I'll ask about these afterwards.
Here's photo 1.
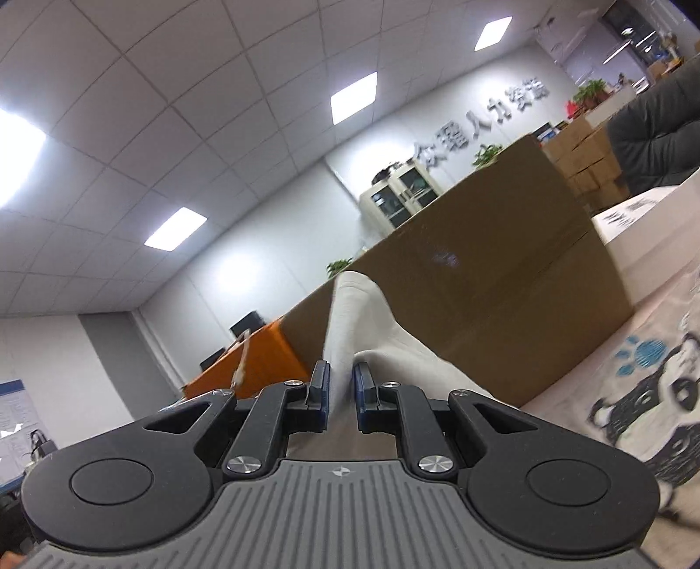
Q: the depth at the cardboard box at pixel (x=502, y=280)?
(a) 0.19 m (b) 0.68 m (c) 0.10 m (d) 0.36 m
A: d
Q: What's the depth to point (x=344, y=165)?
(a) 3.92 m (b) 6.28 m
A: a
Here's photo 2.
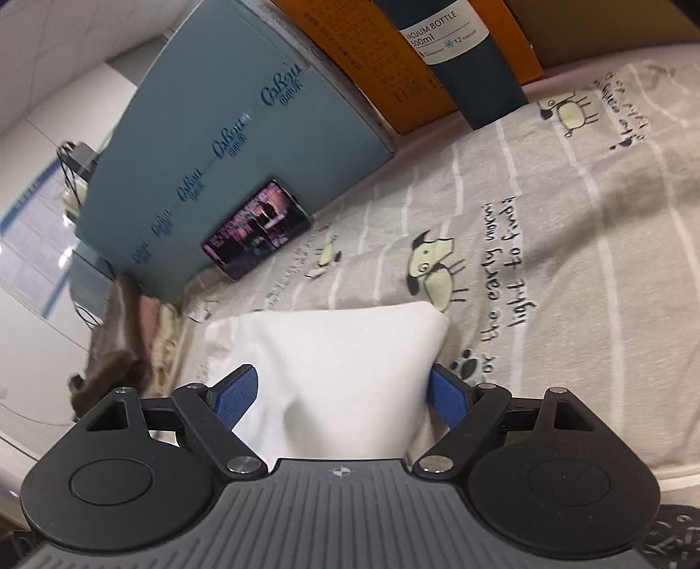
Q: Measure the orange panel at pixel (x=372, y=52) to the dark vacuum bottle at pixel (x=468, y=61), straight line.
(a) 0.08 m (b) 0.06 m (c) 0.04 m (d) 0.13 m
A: d
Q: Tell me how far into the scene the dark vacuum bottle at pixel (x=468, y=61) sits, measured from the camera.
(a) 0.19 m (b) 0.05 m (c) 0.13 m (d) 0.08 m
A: a
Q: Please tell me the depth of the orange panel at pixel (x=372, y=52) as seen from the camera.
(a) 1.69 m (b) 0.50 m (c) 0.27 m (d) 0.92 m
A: c
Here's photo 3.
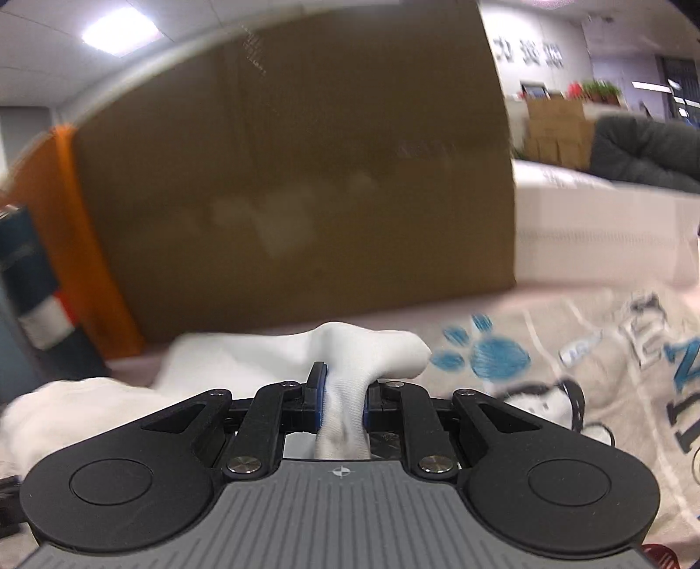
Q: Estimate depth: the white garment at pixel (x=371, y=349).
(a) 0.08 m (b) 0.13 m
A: b
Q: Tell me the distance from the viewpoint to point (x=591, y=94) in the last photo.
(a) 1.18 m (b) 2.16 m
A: b
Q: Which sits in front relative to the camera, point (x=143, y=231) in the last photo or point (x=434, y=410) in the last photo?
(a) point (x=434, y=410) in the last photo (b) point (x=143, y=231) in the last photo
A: a
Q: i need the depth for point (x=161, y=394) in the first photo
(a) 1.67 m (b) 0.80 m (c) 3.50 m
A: c
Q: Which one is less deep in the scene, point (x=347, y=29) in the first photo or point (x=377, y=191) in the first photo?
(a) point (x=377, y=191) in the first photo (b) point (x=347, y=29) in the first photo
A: b
